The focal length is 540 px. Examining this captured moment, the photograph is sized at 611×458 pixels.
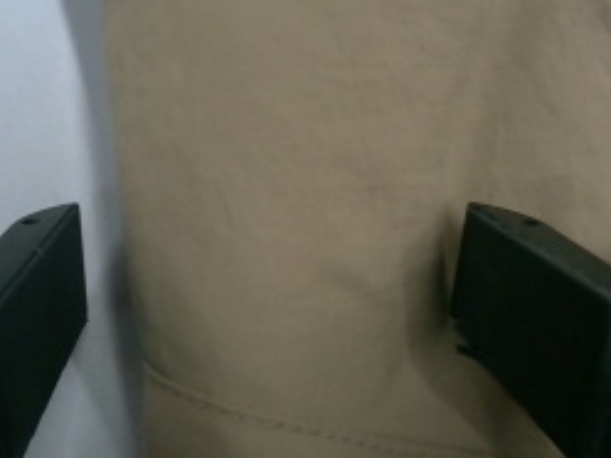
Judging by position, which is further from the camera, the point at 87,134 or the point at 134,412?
the point at 87,134

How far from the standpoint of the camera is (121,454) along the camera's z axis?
93mm

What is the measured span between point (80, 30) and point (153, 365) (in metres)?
0.09

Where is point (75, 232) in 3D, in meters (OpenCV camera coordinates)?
(-0.038, 0.001, 0.084)

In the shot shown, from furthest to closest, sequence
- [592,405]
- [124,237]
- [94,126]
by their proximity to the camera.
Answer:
1. [94,126]
2. [124,237]
3. [592,405]

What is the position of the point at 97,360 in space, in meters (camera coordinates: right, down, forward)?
(-0.035, 0.022, 0.087)

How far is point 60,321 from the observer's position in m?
0.08

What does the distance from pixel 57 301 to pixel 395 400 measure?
5.8 centimetres

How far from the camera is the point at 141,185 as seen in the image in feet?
0.29

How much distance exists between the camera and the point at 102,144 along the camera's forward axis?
4.55 inches

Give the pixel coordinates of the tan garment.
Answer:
(341, 134)

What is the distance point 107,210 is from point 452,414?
78 millimetres

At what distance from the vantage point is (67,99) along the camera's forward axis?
116 millimetres

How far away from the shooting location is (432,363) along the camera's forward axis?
10.0 centimetres

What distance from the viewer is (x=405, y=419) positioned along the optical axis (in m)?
0.10

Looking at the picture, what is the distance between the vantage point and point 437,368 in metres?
0.10

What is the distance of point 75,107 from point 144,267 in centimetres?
5.2

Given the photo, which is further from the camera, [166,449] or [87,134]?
[87,134]
